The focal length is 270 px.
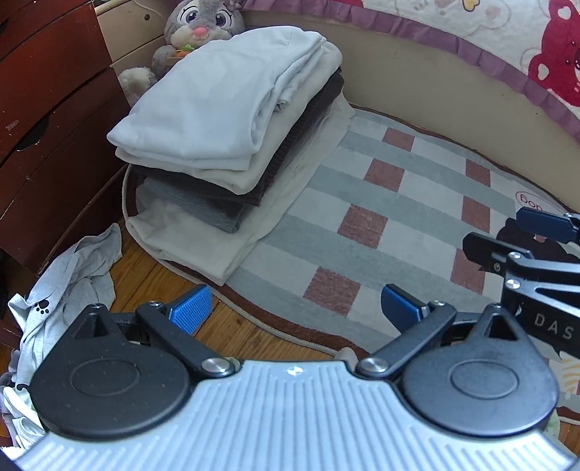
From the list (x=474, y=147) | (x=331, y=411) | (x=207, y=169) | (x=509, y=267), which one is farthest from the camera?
(x=474, y=147)

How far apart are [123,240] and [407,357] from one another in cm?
49.5

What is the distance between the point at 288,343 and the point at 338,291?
0.102 metres

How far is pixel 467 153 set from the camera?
1.757 feet

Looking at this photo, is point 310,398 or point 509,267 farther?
point 509,267

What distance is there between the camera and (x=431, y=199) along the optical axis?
1.545 feet

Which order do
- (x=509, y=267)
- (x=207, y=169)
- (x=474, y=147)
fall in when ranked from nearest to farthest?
(x=509, y=267)
(x=207, y=169)
(x=474, y=147)

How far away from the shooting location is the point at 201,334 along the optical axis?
0.353 meters

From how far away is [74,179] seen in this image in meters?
0.365

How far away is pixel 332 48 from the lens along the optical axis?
16.76 inches

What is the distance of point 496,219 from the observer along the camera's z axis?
440 mm

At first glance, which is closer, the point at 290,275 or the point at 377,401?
the point at 377,401

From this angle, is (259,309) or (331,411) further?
(259,309)

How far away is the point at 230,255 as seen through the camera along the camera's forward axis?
37.8 cm

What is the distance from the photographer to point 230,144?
295 mm

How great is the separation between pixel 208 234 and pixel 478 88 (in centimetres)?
60.1

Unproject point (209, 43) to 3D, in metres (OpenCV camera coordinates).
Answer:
(-0.165, -0.380, 0.418)

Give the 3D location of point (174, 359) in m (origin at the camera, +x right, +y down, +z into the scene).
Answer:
(-0.032, 0.033, 0.063)

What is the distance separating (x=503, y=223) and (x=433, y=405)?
0.561 metres

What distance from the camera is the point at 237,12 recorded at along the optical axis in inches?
20.64

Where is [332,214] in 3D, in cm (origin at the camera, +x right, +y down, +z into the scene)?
(6.6, -3.8, 45.8)

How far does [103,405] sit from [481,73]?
0.660 m

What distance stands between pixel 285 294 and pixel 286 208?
152 millimetres
